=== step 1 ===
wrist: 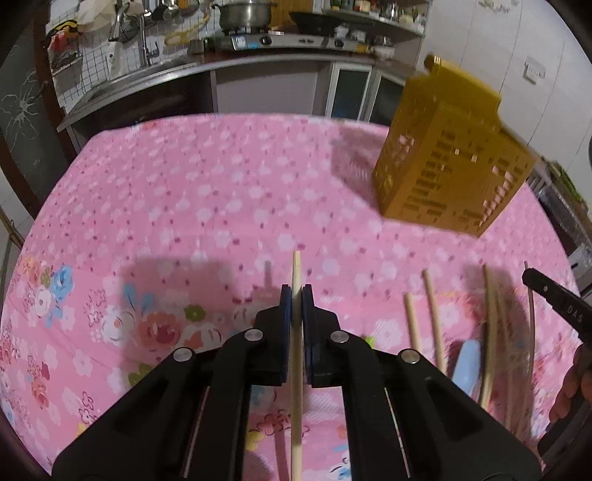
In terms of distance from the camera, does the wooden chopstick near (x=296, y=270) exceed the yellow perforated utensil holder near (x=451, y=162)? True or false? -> False.
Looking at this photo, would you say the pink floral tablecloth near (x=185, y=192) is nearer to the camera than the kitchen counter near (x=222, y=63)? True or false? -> True.
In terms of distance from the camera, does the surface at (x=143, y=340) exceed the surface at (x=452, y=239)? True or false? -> False.
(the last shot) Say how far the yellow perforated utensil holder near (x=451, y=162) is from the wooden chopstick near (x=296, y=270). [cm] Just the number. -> 15.8
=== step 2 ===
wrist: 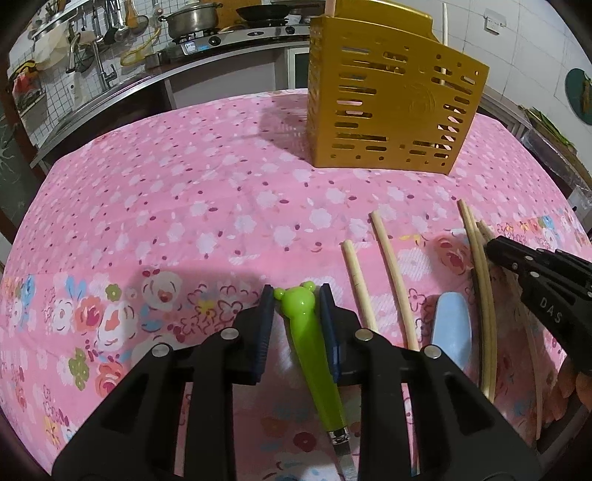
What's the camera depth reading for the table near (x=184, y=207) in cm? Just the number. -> 16.4
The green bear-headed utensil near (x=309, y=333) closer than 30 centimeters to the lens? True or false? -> True.
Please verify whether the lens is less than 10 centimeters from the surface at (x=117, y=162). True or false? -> False.
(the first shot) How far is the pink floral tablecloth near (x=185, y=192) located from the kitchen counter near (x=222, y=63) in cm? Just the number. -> 73.5
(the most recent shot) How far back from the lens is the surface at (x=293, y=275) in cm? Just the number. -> 13.4
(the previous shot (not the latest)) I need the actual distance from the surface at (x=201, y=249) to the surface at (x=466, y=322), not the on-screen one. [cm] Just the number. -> 24.5
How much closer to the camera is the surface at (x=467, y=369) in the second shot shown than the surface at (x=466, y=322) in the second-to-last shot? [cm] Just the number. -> 6.5
